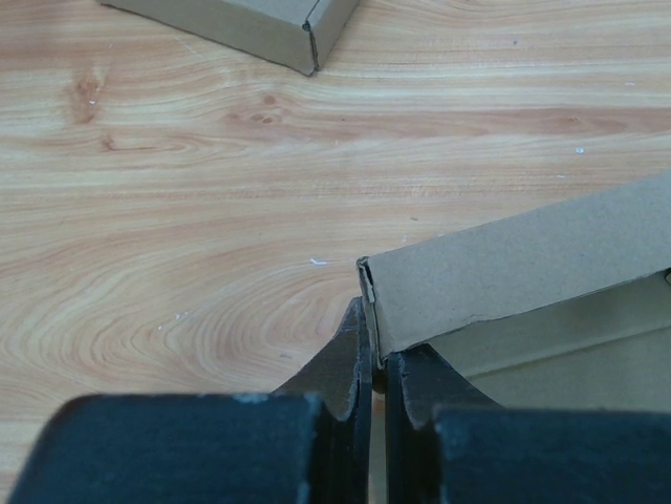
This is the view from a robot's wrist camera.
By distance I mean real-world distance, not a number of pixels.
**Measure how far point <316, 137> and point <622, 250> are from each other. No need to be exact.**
around 6 in

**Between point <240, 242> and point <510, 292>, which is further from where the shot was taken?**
point <240, 242>

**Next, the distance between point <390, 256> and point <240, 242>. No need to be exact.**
around 4 in

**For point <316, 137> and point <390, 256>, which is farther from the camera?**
point <316, 137>

